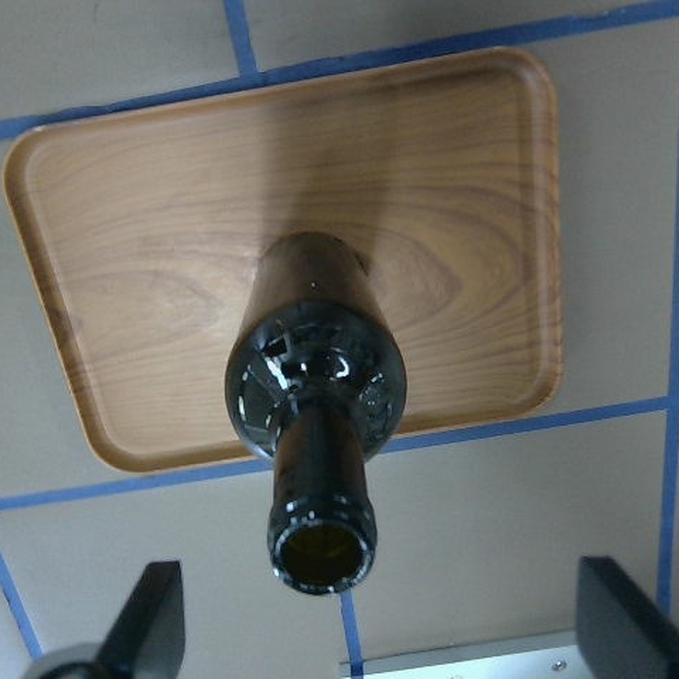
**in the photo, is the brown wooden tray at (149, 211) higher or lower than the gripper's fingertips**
Higher

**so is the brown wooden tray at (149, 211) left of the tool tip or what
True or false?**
True

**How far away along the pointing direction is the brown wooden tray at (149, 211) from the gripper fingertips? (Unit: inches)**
9.2 inches

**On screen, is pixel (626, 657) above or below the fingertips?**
Below

